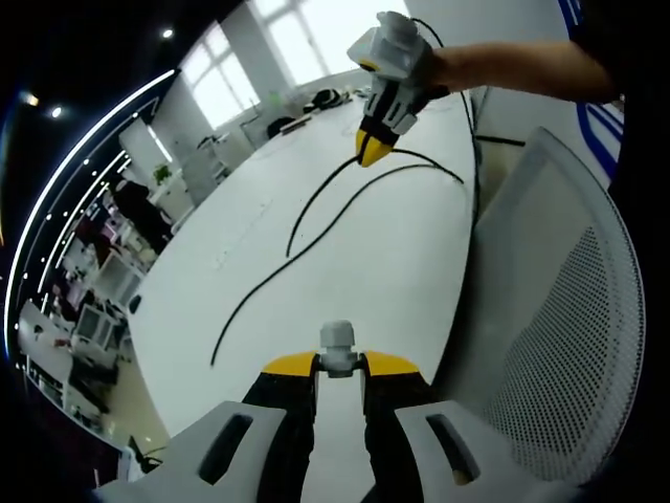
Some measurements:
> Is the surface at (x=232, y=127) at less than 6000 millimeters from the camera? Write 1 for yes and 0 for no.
1
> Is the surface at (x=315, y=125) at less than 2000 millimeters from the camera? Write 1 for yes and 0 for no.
1
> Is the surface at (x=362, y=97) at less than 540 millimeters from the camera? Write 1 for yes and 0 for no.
0
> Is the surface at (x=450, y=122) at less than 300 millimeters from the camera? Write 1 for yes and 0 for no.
0
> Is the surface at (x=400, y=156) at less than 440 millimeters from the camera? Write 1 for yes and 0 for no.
0
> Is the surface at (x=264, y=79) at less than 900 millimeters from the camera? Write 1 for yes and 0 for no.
0
